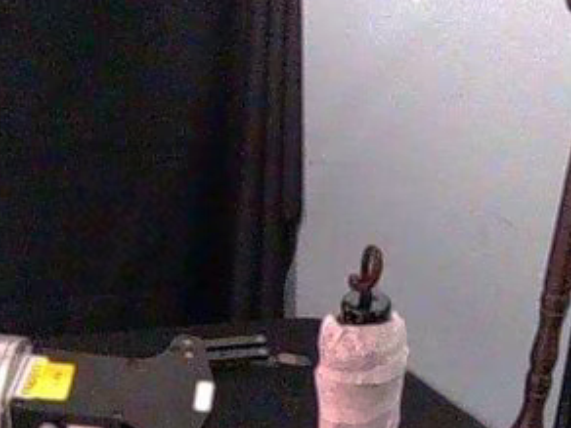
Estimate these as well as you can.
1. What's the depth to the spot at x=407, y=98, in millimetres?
778 mm.
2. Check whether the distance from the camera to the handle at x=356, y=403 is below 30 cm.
Yes.
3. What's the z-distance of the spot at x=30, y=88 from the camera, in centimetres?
91.5 cm.
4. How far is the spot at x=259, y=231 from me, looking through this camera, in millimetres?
1017 mm.
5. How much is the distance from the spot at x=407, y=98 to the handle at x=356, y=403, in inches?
27.1 in.
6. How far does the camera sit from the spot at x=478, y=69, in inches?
26.5 in.
